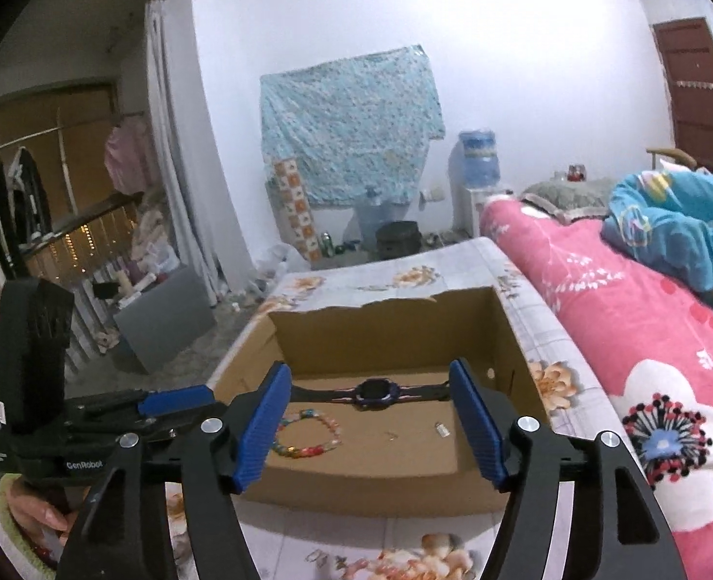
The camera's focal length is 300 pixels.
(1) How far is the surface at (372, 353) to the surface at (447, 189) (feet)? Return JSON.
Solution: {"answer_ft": 6.4}
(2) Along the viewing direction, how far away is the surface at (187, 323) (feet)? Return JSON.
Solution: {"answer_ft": 5.0}
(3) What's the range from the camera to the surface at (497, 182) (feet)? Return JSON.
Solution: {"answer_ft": 5.9}
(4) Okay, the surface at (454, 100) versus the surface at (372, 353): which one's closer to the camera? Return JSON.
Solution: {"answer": "surface at (372, 353)"}
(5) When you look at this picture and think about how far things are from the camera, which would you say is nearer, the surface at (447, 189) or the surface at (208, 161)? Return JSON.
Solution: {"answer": "surface at (208, 161)"}
